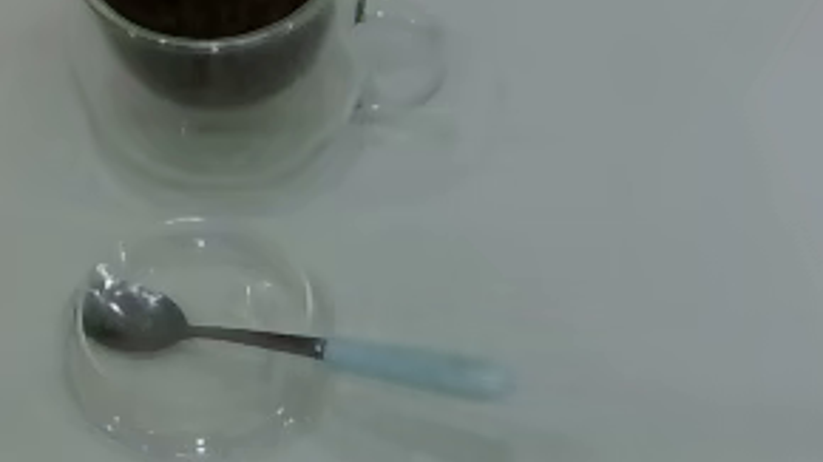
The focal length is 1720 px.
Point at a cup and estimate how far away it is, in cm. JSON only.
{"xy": [205, 111], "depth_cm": 56.4}
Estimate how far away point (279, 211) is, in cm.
57.6
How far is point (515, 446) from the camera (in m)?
0.532
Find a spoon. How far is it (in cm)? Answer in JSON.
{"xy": [137, 321], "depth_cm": 54.9}
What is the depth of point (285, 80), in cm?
56.0
